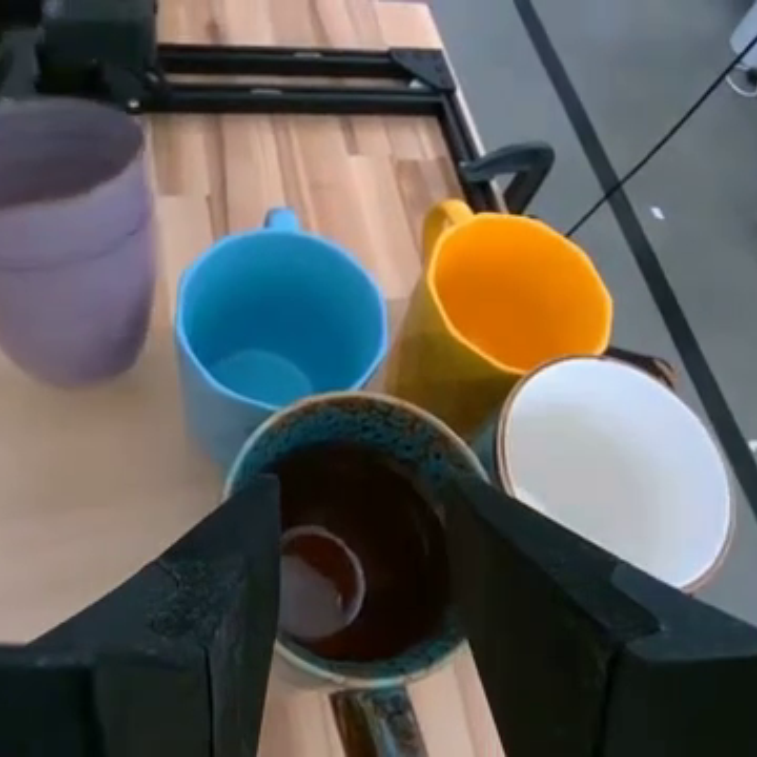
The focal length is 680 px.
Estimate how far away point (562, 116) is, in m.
2.175
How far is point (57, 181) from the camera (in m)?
0.279
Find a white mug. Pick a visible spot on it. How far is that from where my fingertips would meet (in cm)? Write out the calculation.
Where the fingertips would meet: pixel (371, 497), depth ≈ 10.9 cm
White mug: pixel (598, 451), depth ≈ 25.4 cm
Ahead = object depth − fingertip depth = 25.4 − 10.9 = 14.5 cm
Right of the fingertips ≈ 9.9 cm
Down from the fingertips ≈ 0.7 cm
Straight-line distance = √(ahead² + right² + down²) = √(14.5² + 9.9² + 0.7²) = 17.6 cm
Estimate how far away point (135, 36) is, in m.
0.216
